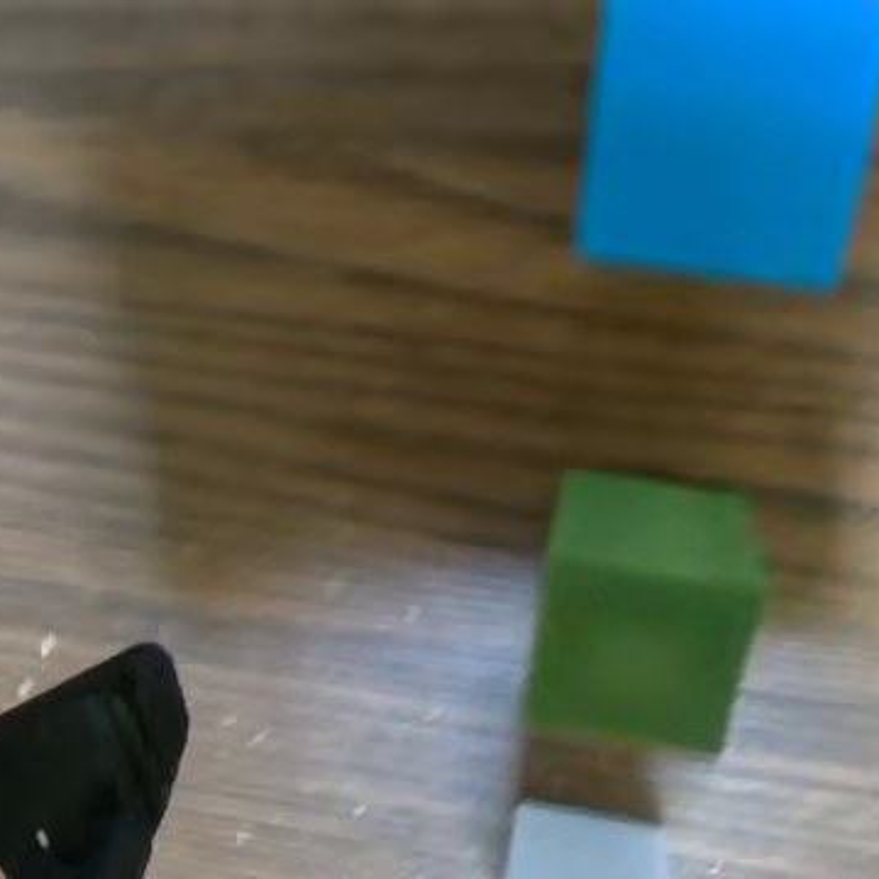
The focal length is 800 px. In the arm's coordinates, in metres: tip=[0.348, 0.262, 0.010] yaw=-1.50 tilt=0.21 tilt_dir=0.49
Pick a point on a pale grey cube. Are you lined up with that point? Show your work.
Pale grey cube: pixel (587, 841)
Spot straight below the gripper: (548, 693)
Gap right in the image ≈ 0.005 m
Gap up in the image ≈ -0.041 m
Image right, in the arm's axes = (cos(yaw), sin(yaw)) = (cos(-1.50), sin(-1.50)) = (0.071, -0.997)
Image up, in the arm's axes = (-sin(yaw), cos(yaw)) = (0.997, 0.071)
Move = gap right × image right + gap up × image up = 0.005 × (0.071, -0.997) + (-0.041) × (0.997, 0.071) = (-0.041, -0.008) m
Target = tip + move = (0.348, 0.262) + (-0.041, -0.008) = (0.307, 0.254) m
Length of the move = √((-0.041)² + (-0.008)²) = 0.042 m
Lined up (within 0.02 m)? 0.042 ≥ 0.02, so no
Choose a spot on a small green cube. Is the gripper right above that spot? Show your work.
Small green cube: pixel (640, 609)
Spot straight below the gripper: (548, 693)
Gap right in the image ≈ 0.010 m
Gap up in the image ≈ 0.014 m
Image right, in the arm's axes = (cos(yaw), sin(yaw)) = (cos(-1.50), sin(-1.50)) = (0.071, -0.997)
Image up, in the arm's axes = (-sin(yaw), cos(yaw)) = (0.997, 0.071)
Move = gap right × image right + gap up × image up = 0.010 × (0.071, -0.997) + 0.014 × (0.997, 0.071) = (0.015, -0.009) m
Target = tip + move = (0.348, 0.262) + (0.015, -0.009) = (0.363, 0.253) m
Length of the move = √(0.015² + (-0.009)²) = 0.017 m
Lined up (within 0.02 m)? 0.017 < 0.02, so yes
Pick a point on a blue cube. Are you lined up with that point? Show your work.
Blue cube: pixel (738, 123)
Spot straight below the gripper: (548, 693)
Gap right in the image ≈ 0.017 m
Gap up in the image ≈ 0.065 m
Image right, in the arm's axes = (cos(yaw), sin(yaw)) = (cos(-1.50), sin(-1.50)) = (0.071, -0.997)
Image up, in the arm's axes = (-sin(yaw), cos(yaw)) = (0.997, 0.071)
Move = gap right × image right + gap up × image up = 0.017 × (0.071, -0.997) + 0.065 × (0.997, 0.071) = (0.066, -0.012) m
Target = tip + move = (0.348, 0.262) + (0.066, -0.012) = (0.414, 0.250) m
Length of the move = √(0.066² + (-0.012)²) = 0.067 m
Lined up (within 0.02 m)? 0.067 ≥ 0.02, so no
